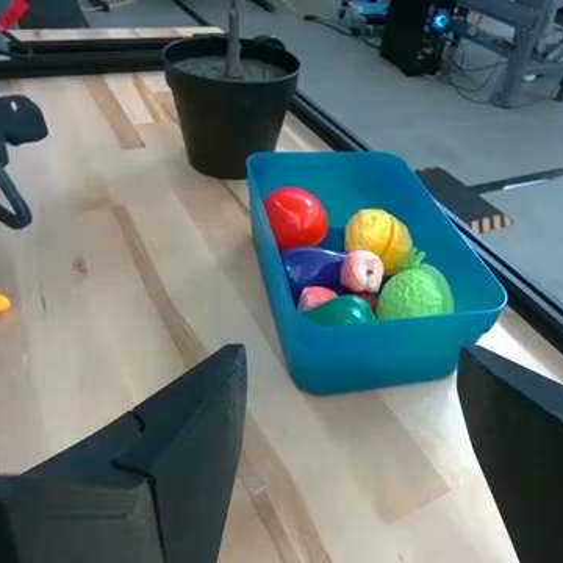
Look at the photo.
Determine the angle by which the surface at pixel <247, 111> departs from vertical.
12 degrees
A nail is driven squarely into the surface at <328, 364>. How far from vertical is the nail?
85 degrees
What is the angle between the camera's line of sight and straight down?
49 degrees
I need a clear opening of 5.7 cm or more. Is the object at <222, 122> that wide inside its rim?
yes
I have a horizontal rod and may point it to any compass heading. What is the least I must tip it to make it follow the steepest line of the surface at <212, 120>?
77 degrees
